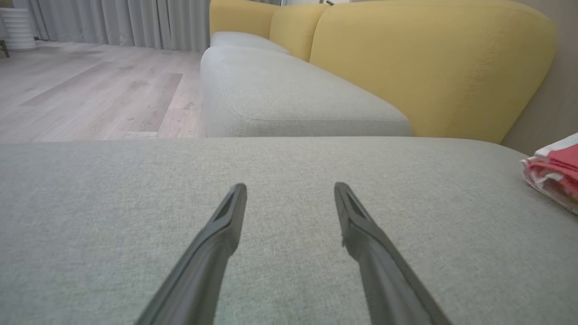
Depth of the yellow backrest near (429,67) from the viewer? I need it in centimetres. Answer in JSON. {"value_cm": 64.4}
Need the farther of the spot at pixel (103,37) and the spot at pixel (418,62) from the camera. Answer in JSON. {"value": "spot at pixel (103,37)"}
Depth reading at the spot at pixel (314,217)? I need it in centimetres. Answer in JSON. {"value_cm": 17.7}
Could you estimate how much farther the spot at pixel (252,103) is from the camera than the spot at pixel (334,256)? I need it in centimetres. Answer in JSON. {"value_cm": 36.5}
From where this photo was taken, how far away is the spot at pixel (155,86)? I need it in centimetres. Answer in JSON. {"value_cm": 152.1}
